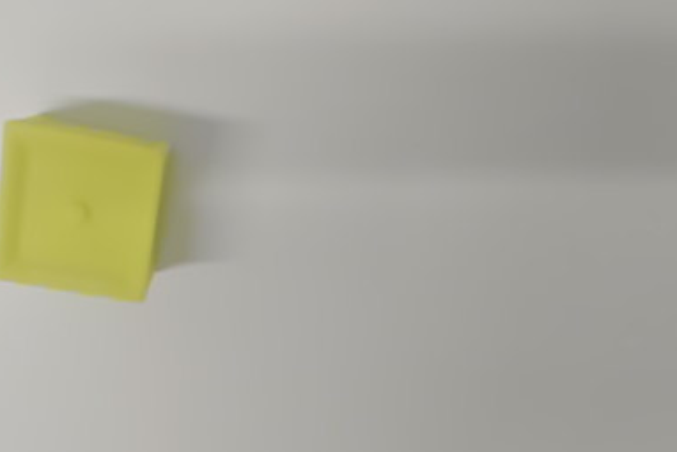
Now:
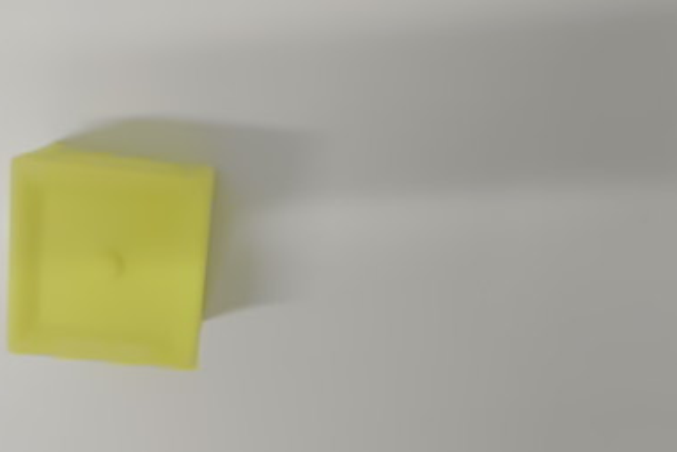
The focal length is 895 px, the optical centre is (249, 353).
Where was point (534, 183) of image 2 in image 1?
[432, 172]
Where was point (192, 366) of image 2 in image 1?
[142, 299]
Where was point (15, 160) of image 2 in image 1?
[7, 123]
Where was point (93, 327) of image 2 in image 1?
[63, 262]
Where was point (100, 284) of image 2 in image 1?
[70, 228]
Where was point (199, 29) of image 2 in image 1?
[164, 28]
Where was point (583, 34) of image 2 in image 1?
[475, 53]
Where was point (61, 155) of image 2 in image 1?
[44, 122]
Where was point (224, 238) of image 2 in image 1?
[176, 202]
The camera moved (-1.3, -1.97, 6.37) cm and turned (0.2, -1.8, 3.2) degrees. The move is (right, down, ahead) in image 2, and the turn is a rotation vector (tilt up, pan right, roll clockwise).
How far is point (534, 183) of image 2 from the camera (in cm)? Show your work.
Match in image 1: (432, 172)
Lens distortion: small
With the camera's turn undone = (432, 172) rotated by (-0.2, 1.8, -3.2) degrees = (451, 163)
Disparity in x = 451 - 534 = -83 px
Pixels from centre = 451 - 249 = 202 px
Depth = (focal length · move right - pixels from centre · move ahead) / disparity = (895 · (-1.3) - 202 · 6.37) / (-83) = (-1163.5 - 1286.74) / (-83) = -2450.24 / (-83) = 29.5 cm
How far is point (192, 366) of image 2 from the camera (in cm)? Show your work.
Match in image 1: (142, 299)
Lens distortion: small
With the camera's turn undone = (142, 299) rotated by (-0.2, 1.8, -3.2) degrees = (168, 308)
Disparity in y = 308 - 366 = -58 px
Pixels from centre = 308 - 353 = -45 px
Depth = (focal length · move down - pixels from centre · move ahead) / disparity = (895 · (-1.97) - (-45) · 6.37) / (-58) = (-1763.15 - (-286.65)) / (-58) = -1476.5 / (-58) = 25.5 cm
